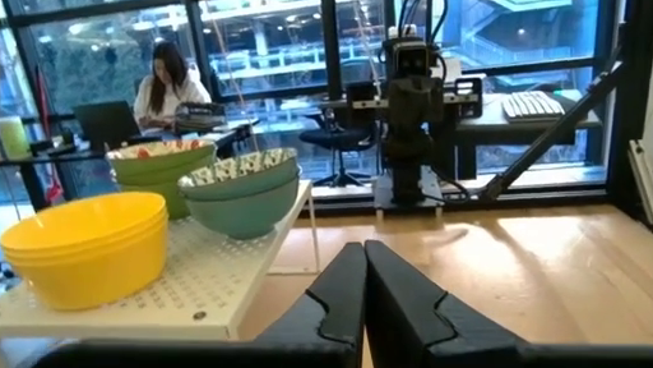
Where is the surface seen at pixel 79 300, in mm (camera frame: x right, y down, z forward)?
(-179, 85, 296)

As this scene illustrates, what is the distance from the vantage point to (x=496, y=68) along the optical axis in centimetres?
300.7

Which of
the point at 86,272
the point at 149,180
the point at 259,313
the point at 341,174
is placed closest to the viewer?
the point at 86,272

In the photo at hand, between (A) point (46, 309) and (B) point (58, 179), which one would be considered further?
(B) point (58, 179)

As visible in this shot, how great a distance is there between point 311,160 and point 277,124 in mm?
394

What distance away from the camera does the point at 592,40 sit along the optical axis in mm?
2901

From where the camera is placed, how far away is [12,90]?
3291 millimetres

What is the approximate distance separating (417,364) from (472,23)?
3285 millimetres

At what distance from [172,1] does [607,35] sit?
3129mm

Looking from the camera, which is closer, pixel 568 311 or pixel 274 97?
pixel 568 311

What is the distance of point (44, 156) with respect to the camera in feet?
6.79

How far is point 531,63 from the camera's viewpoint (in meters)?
2.98

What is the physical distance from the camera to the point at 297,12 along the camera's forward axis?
306.1 cm

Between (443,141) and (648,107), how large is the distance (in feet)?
1.85

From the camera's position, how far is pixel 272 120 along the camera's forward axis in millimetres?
3281

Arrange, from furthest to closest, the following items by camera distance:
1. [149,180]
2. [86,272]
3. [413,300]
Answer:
[149,180]
[86,272]
[413,300]

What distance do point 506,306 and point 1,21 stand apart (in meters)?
4.11

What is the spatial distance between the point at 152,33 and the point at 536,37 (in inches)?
112.06

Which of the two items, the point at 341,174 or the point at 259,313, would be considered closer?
the point at 259,313

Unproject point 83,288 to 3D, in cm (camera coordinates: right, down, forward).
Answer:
(-17.3, 7.4, 29.1)

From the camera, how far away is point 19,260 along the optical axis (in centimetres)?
27.7

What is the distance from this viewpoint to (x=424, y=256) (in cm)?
61.1

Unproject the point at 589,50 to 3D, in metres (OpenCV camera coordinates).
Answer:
(1.875, -0.949, 2.921)
